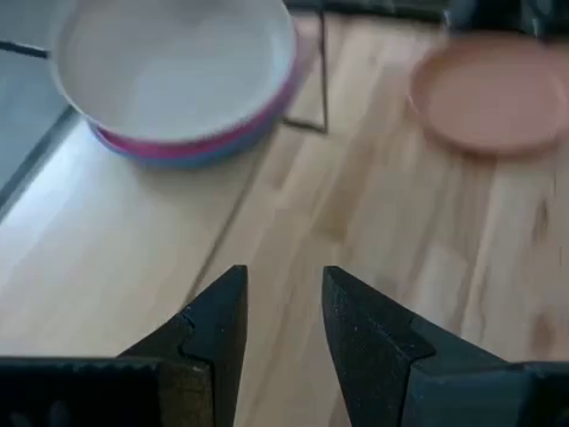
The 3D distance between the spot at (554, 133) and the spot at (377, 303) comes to 498 millimeters.
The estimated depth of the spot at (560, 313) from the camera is 375 millimeters.
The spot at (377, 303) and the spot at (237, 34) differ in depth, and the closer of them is the spot at (377, 303).
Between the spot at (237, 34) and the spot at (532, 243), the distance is 359 millimeters.
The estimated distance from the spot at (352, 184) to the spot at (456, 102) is 181 millimeters.
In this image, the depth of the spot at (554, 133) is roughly 469 millimeters.
